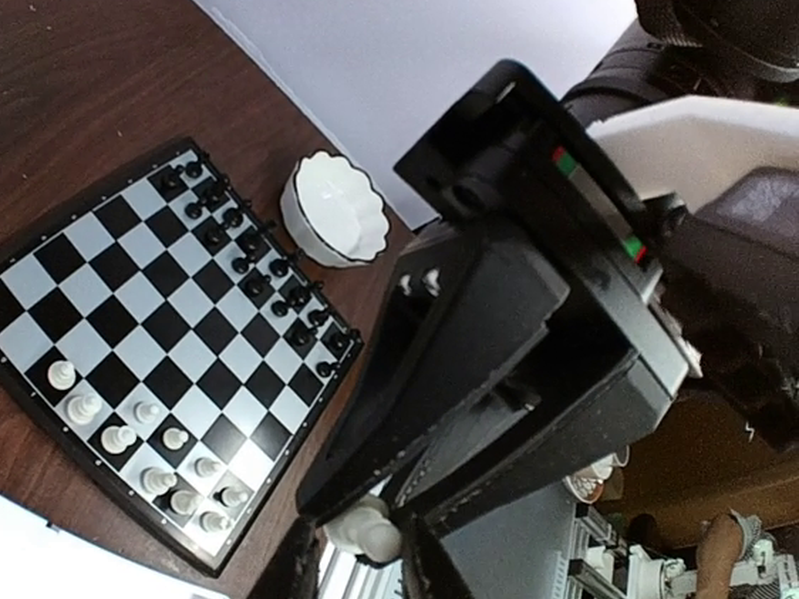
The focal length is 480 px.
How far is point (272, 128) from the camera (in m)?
0.551
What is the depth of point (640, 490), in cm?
211.8
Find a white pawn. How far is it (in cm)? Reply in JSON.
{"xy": [61, 374], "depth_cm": 27.9}
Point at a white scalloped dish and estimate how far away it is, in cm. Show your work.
Pixel: (336, 221)
Opposite edges: (295, 173), (377, 255)
Apparent size = sqrt((377 - 295)**2 + (255 - 173)**2) = 116 px
Physical size ~ 12.8 cm
Depth = focal length * physical size / apparent size = 480 * 12.8 / 116 = 53.0 cm
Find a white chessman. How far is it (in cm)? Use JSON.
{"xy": [159, 481], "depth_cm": 30.3}
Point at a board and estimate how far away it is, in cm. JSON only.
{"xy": [124, 288], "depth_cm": 34.1}
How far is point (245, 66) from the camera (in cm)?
55.7
